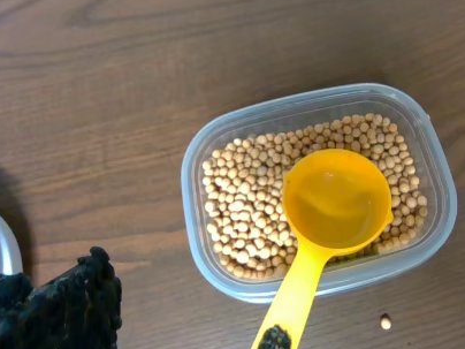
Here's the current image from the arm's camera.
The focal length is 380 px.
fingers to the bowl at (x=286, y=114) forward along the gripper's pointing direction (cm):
16
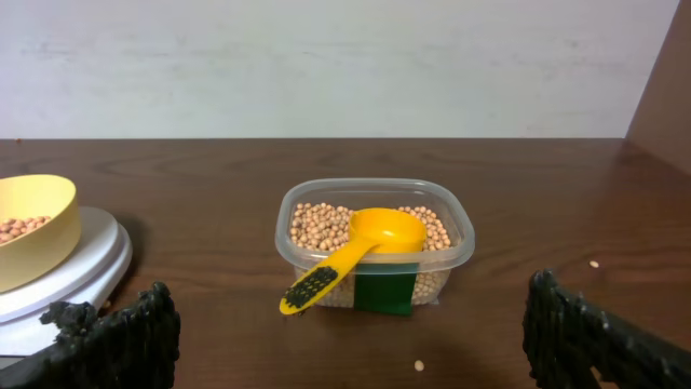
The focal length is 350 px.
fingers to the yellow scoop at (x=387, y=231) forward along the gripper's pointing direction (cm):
18
